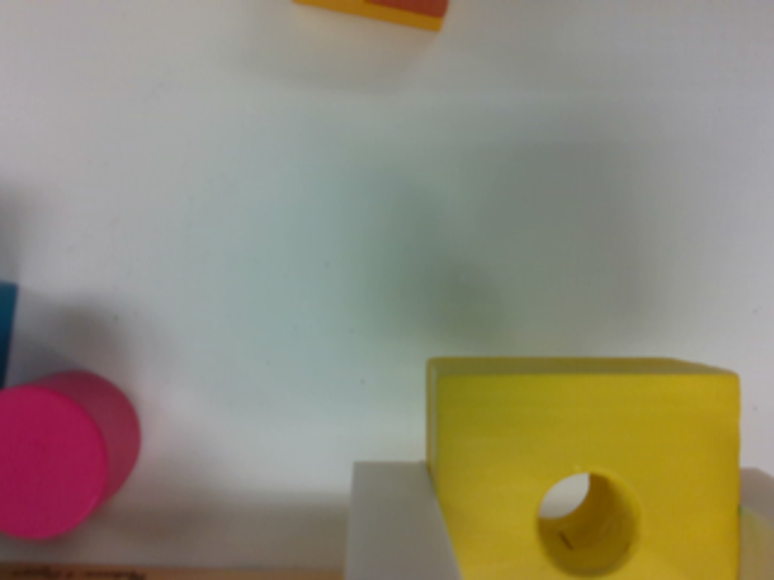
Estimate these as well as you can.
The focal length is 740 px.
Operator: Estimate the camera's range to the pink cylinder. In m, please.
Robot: 0.169 meters
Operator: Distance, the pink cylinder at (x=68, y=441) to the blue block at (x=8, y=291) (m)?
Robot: 0.045 meters
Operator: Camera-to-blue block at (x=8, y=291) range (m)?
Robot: 0.188 meters
